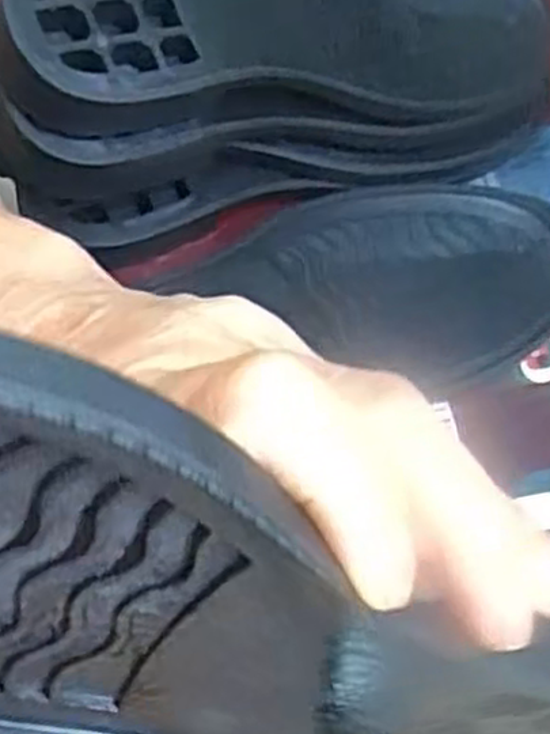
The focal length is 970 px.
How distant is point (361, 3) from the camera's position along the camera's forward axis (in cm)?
40.3

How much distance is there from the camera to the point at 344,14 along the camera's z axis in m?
0.40

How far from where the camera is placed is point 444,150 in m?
0.42

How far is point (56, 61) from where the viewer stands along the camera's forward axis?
31.1 centimetres

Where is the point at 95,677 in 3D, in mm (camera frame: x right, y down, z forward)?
(-35, 60, 184)

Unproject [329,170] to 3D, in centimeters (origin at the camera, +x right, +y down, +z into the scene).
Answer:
(2.2, -8.1, 40.5)

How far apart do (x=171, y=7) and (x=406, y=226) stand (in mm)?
136

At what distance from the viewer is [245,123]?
365 mm

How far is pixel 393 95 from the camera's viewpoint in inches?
15.66

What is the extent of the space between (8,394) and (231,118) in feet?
0.87

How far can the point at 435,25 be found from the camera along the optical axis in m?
0.42

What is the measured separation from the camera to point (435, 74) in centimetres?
41.0

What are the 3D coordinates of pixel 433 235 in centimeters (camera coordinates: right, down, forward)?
(6.6, -5.6, 42.0)

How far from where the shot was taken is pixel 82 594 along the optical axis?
0.16 m
